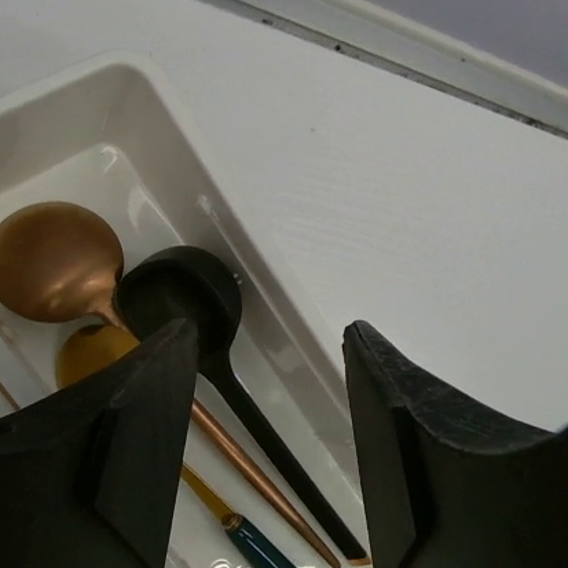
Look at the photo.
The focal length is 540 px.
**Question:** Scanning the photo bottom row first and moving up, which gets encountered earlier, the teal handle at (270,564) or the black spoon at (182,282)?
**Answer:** the teal handle

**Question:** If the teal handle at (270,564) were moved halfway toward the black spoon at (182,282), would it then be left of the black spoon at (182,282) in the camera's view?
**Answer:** no

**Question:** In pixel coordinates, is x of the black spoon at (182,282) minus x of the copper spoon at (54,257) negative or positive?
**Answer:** positive

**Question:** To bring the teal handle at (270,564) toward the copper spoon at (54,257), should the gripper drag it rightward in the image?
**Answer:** no

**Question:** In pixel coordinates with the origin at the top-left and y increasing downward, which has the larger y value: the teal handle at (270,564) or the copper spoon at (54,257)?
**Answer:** the teal handle

